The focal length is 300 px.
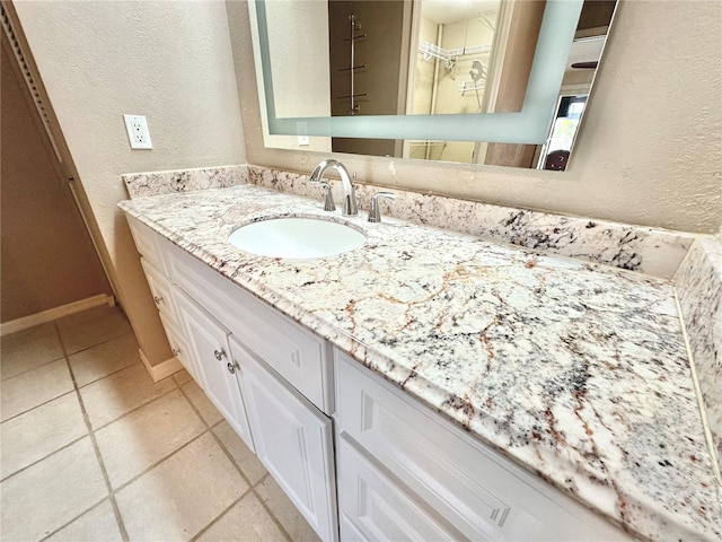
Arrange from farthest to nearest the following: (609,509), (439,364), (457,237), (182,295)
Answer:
(182,295) > (457,237) > (439,364) > (609,509)

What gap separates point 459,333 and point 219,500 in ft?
3.47

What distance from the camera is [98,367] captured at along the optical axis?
4.88ft

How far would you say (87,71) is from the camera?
0.93 meters

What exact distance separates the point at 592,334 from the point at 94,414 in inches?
68.7

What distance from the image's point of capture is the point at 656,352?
0.37 m

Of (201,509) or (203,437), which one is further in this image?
(203,437)

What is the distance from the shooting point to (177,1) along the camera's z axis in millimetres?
1047

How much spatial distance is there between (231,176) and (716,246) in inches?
59.3

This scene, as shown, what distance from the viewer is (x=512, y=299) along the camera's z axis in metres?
0.48

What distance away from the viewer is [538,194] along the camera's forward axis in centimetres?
67

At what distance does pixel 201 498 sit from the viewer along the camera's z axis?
3.18ft

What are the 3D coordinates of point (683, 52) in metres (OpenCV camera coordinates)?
(0.52, -0.35, 0.48)

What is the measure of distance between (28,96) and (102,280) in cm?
107

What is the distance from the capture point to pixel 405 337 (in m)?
0.39

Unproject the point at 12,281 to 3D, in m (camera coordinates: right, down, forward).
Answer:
(-1.98, 0.06, 1.68)

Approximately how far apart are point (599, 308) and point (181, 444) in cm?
140

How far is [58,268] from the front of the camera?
5.93 feet

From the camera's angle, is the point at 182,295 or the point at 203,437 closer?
the point at 182,295

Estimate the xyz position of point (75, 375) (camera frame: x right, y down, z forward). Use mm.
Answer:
(-1391, 508, 1438)

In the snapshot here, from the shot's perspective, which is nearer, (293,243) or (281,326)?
(281,326)

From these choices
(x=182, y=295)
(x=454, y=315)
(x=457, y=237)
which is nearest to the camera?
(x=454, y=315)

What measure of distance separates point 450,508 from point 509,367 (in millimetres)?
210
